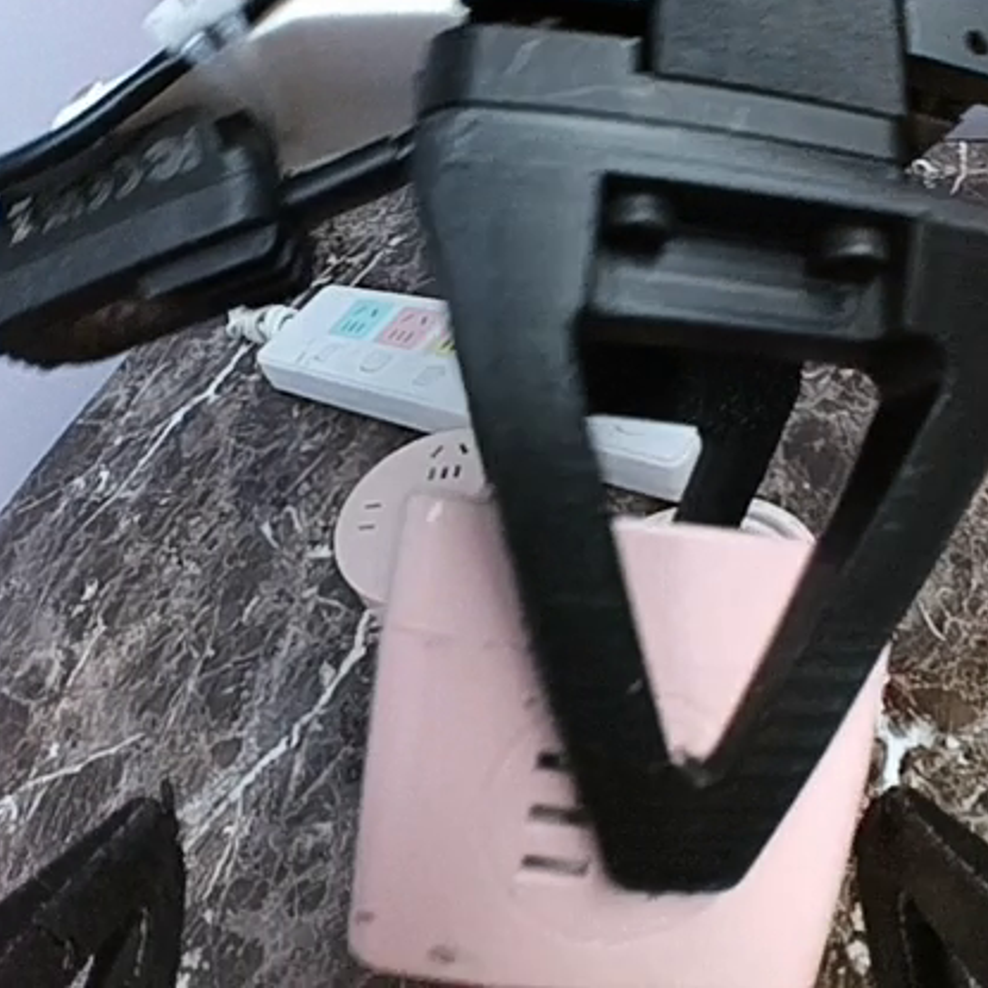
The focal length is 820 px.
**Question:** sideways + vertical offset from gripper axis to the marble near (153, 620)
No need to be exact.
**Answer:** Left: 0.20 m, then down: 0.18 m.

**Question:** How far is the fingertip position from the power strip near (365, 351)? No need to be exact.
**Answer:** 0.40 m.

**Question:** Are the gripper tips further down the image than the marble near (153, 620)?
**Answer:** Yes.

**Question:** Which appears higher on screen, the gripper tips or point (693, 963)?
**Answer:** The gripper tips.

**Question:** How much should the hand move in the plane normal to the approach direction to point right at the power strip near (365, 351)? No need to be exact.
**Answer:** Left: 0.09 m, then down: 0.07 m.

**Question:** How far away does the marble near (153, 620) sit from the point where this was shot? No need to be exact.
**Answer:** 0.41 m.

